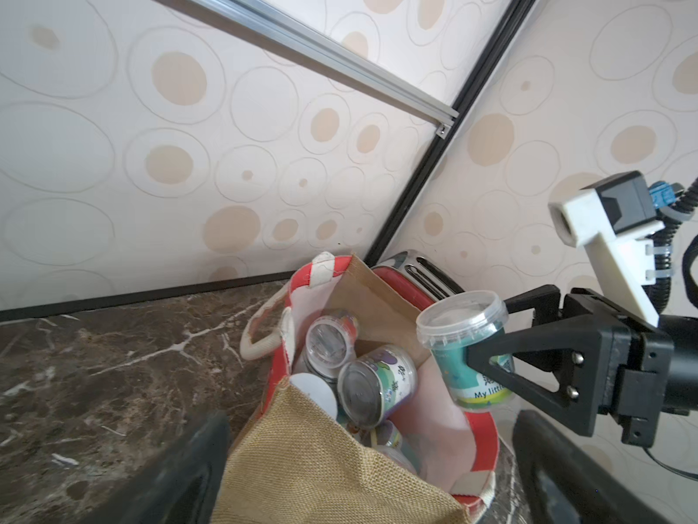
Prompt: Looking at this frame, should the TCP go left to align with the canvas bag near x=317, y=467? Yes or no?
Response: yes

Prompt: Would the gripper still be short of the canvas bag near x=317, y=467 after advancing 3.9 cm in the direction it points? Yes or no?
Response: yes

